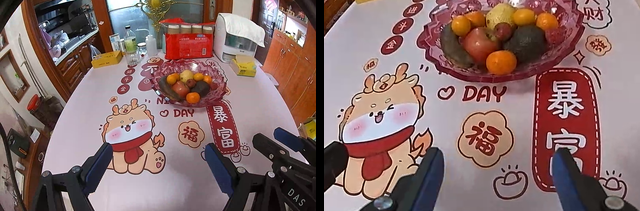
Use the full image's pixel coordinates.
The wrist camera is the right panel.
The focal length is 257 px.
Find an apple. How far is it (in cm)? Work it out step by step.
Pixel: (482, 45)
Edges: (469, 56), (492, 34)
Size in pixels = sqrt((492 - 469)**2 + (56 - 34)**2) = 32 px
Real size ~ 5.3 cm
Depth = focal length * real size / size in pixels = 257 * 5.3 / 32 = 42.6 cm
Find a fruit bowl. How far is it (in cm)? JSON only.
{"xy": [505, 32], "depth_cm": 41.1}
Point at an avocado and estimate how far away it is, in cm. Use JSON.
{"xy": [525, 43], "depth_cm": 40.2}
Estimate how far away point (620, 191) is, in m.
0.281
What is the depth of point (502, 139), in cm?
35.9
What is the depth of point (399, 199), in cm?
8.4
